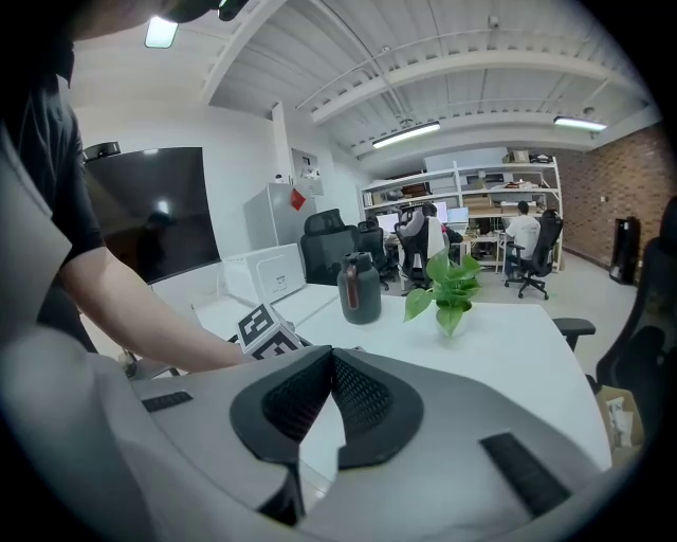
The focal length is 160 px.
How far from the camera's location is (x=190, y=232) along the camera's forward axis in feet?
2.201

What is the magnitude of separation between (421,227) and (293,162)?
5.290 feet

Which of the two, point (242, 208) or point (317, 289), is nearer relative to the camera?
point (317, 289)

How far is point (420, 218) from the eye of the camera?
4.463ft

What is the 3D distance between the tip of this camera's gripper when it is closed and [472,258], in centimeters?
36.3

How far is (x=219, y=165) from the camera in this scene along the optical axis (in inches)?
48.32

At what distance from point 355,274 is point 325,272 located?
0.855m

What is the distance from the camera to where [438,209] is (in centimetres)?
214.6

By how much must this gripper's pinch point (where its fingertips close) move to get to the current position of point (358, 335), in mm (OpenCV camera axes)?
(77, 141, 339)

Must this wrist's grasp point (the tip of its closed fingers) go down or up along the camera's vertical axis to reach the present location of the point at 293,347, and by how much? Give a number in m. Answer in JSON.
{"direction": "down", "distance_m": 0.057}

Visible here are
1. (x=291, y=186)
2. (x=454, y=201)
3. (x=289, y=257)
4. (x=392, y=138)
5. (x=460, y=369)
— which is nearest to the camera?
(x=460, y=369)

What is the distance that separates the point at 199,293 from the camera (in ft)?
3.750

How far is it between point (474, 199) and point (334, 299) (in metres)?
2.906

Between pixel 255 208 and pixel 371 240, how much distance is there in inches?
62.11

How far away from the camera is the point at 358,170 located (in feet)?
10.472

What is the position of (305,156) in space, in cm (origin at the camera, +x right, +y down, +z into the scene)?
(-37.7, -147.1, 181.1)

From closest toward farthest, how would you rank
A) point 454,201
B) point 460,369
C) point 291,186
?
point 460,369 < point 291,186 < point 454,201

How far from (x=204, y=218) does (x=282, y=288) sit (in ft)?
1.965

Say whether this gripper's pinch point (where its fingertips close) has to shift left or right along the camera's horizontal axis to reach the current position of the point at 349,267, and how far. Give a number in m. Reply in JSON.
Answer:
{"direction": "right", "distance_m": 0.048}

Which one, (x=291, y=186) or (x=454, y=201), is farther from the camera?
(x=454, y=201)

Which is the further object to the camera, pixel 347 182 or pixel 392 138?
pixel 347 182

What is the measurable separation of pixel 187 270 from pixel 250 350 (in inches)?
32.97

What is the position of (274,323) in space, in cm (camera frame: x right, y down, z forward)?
(-7.8, 7.2, 19.7)

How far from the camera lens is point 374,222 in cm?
231.8

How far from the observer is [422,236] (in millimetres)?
1428

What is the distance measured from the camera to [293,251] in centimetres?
82.1

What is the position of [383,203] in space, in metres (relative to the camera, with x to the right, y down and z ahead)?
(0.987, -1.304, 2.986)
